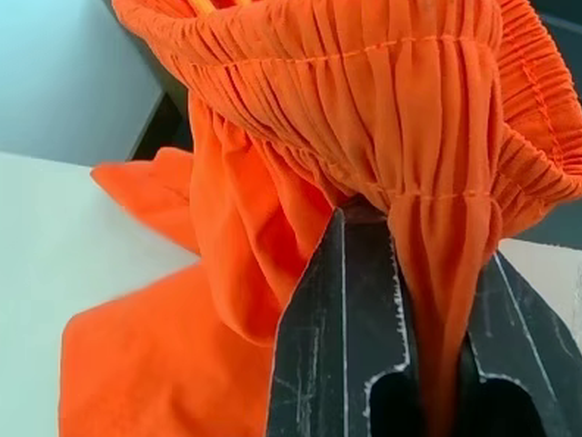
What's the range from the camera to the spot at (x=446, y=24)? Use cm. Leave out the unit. 6
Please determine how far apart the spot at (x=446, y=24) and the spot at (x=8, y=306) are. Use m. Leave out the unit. 0.35
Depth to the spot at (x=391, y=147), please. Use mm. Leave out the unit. 63
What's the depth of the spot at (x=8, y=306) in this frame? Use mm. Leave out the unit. 354
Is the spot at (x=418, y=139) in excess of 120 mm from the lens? no
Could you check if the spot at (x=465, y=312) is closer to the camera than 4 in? yes
